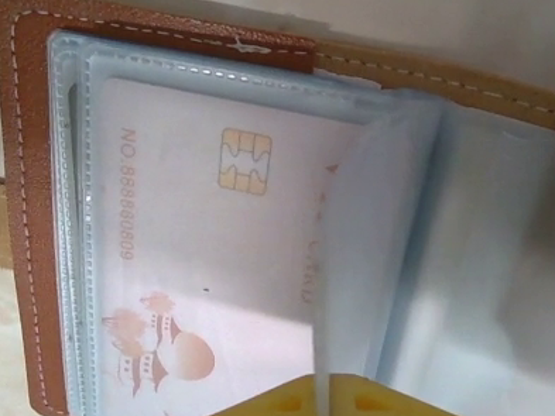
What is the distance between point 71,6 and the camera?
10.0 cm

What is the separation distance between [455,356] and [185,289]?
54 millimetres

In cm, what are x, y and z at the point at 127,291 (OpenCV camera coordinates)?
(-3.0, 1.7, 11.8)

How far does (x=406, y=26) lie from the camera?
0.306 ft

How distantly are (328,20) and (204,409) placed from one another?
0.284ft

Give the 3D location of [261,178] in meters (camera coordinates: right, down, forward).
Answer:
(-0.003, -0.005, 0.098)

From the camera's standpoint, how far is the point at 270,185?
0.098 metres

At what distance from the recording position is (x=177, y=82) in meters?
0.097

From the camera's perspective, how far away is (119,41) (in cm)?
9.8

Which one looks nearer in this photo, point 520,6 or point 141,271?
point 520,6

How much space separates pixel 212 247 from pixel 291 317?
2.1cm

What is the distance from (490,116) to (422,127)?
11mm

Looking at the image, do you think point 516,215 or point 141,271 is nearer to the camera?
point 516,215

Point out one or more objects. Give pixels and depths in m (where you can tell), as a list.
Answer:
- clear plastic sleeve leaf [356,229]
- reddish-brown leather card holder [17,130]: 0.111 m

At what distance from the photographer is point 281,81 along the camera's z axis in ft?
0.305

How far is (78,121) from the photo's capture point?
10.3 cm

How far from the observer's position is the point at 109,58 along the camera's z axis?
97 mm
